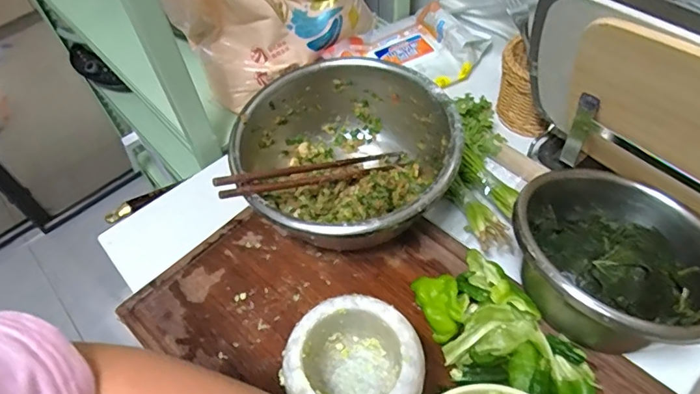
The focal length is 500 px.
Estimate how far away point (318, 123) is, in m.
0.495
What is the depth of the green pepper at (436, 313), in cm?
47.9
